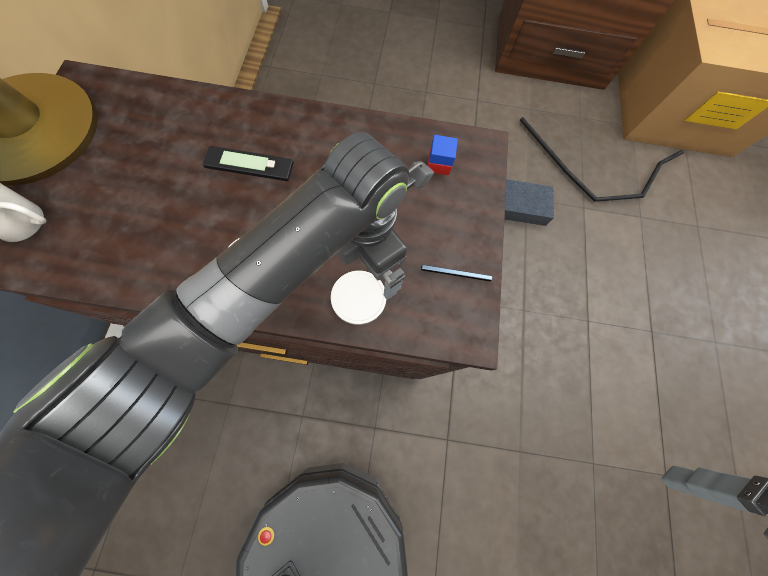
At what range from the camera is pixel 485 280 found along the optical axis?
0.649m

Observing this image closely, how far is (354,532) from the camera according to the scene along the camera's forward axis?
3.334ft

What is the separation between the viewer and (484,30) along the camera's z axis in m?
2.071

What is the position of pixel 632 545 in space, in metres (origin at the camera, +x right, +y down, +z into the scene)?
(0.952, 0.986, 1.268)

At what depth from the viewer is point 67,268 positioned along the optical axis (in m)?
0.619

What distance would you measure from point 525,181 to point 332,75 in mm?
1242

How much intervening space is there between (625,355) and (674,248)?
65.3 cm

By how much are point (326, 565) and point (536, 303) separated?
1.288 meters

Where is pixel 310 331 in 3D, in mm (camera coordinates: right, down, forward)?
(-135, 80, 606)

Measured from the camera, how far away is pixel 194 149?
71.1 centimetres

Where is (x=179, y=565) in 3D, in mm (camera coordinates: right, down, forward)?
(-729, 989, 1181)

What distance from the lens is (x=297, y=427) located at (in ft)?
4.380

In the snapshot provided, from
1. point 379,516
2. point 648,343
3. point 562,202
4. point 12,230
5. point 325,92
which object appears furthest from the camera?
point 325,92

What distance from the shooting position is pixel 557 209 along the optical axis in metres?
1.704

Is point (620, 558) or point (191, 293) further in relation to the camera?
point (620, 558)

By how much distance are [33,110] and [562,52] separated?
2192mm

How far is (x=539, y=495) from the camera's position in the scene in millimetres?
1304

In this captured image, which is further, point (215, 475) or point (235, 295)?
point (215, 475)

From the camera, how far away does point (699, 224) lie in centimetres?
171.9

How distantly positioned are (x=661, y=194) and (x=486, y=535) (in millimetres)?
1873

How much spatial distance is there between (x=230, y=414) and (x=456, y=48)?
2334 millimetres

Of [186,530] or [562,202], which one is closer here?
[186,530]

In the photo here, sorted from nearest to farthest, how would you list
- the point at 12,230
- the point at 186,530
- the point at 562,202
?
the point at 12,230 < the point at 186,530 < the point at 562,202
